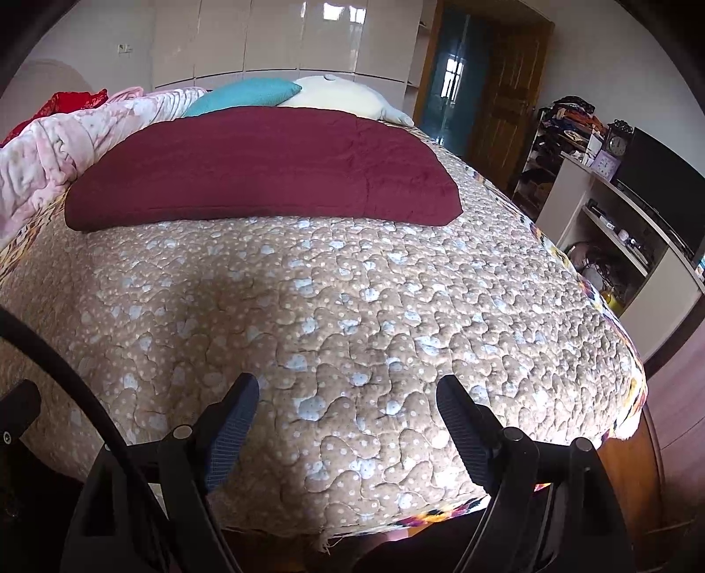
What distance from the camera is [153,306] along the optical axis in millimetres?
176

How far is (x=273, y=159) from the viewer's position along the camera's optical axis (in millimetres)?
242

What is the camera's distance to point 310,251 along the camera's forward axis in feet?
0.801

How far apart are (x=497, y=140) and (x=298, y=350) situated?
3.074 m

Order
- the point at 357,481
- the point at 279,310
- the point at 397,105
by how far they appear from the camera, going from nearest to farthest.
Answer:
1. the point at 357,481
2. the point at 279,310
3. the point at 397,105

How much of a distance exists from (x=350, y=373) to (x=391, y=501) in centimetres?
8.9

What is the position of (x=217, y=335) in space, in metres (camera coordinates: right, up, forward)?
(-0.088, -0.022, 0.169)

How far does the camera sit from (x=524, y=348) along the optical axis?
0.196 m

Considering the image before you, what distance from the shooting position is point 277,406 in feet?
0.484

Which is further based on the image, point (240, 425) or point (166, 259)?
point (166, 259)

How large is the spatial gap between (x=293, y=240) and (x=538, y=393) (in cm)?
25.8

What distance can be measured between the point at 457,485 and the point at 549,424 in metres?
0.092

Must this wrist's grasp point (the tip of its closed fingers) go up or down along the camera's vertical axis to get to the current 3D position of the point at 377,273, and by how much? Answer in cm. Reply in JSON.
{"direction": "up", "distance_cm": 6.2}

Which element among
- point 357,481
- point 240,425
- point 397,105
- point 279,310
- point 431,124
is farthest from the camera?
point 431,124

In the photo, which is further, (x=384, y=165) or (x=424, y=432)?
(x=384, y=165)

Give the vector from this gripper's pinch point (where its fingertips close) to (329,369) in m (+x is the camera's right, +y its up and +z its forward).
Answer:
(-0.013, -0.006, 0.038)

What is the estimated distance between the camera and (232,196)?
23.3 centimetres

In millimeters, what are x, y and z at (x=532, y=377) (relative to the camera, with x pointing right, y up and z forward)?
(150, -61, 176)

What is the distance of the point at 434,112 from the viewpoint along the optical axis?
8.194 feet

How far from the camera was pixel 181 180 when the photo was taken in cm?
21.6

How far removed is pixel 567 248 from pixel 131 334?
2.009m

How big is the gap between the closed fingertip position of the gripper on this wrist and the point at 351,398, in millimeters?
37

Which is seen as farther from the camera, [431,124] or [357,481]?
[431,124]

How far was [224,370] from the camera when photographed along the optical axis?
0.503 ft

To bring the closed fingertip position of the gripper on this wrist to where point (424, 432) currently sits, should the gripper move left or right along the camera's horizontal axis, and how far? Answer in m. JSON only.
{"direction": "right", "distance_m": 0.047}

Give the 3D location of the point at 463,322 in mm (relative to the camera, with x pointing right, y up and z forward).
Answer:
(96, -17, 210)

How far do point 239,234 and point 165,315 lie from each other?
11.7 centimetres
